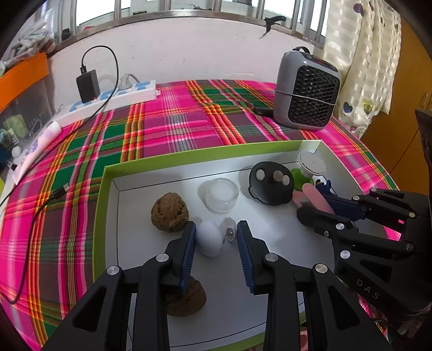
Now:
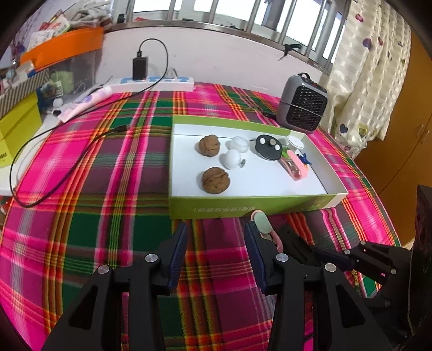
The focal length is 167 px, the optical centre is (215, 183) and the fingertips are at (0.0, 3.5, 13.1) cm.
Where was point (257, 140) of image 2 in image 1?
[252, 175]
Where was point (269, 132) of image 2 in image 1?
[268, 152]
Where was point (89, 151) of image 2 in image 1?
[35, 233]
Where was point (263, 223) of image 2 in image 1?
out of view
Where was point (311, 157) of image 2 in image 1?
[332, 174]
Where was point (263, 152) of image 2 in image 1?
[263, 195]
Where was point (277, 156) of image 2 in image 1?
[287, 196]
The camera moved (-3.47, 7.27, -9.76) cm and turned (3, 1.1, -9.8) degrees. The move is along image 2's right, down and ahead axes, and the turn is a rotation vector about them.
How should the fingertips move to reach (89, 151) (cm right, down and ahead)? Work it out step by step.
Same point in image 1: (35, 233)
Lens distortion: too large to triangulate
Depth ≈ 18.7 cm
Right of the camera ≈ -18.4 cm
Down from the camera ≈ -4.6 cm
Offset = (right, down, depth) - fingertips = (-18.4, -4.6, 18.7) - (0.0, 3.5, 13.1) = (-18.4, -8.1, 5.6) cm
Would the fingertips close on that exact spot? no
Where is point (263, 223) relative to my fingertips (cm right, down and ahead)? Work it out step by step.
Same point in image 1: out of view, so can't triangulate
Depth ≈ 14.8 cm
Right of the camera ≈ 4.4 cm
Down from the camera ≈ 3.7 cm
Offset = (right, down, depth) - fingertips = (4.4, 3.7, 14.8) - (0.0, 3.5, 13.1) = (4.4, 0.2, 1.7) cm
Would the fingertips close on that exact spot? no
